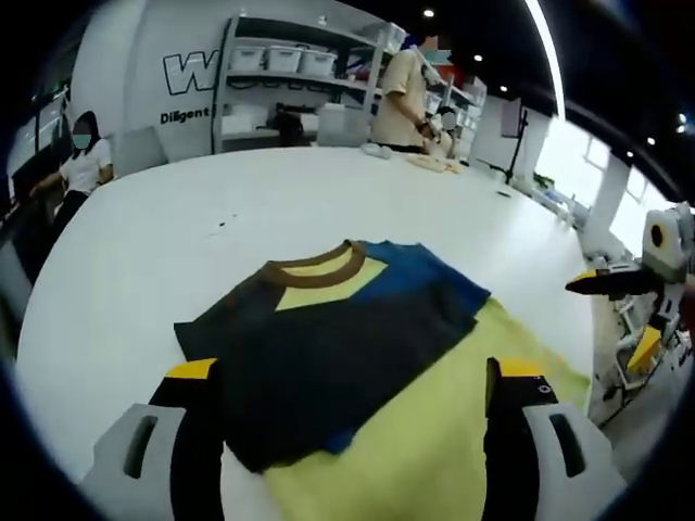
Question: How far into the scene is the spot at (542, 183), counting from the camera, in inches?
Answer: I'd estimate 103 in.

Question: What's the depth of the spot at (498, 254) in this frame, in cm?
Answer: That's 42 cm.

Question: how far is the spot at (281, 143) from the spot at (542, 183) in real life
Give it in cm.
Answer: Roughly 376 cm in a straight line.

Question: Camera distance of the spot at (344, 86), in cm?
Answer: Close to 189 cm.

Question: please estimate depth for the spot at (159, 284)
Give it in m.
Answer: 0.21 m from the camera.

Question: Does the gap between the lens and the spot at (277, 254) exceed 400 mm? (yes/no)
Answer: No.

